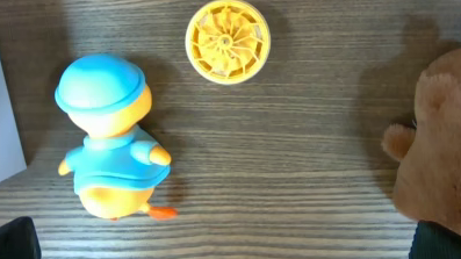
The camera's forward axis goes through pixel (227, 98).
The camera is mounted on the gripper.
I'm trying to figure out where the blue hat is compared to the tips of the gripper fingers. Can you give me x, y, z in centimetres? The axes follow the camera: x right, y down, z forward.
(-7.1, -4.5, 12.1)

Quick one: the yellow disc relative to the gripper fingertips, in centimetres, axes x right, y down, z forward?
(0.0, -6.9, 13.3)

